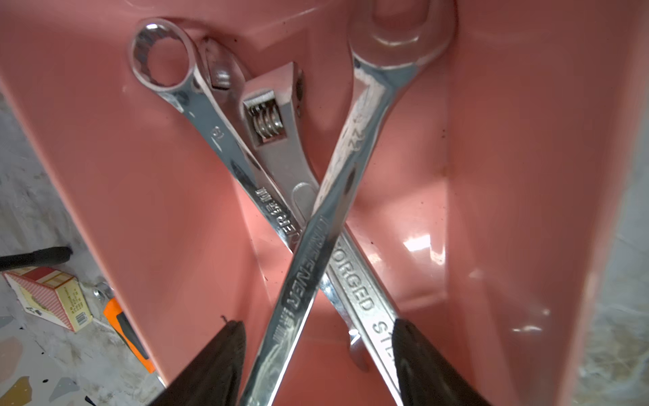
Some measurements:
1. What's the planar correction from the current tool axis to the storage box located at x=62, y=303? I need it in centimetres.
Left by 30.3 centimetres and down by 13.0 centimetres.
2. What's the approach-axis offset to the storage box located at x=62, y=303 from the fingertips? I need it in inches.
4.8 inches.
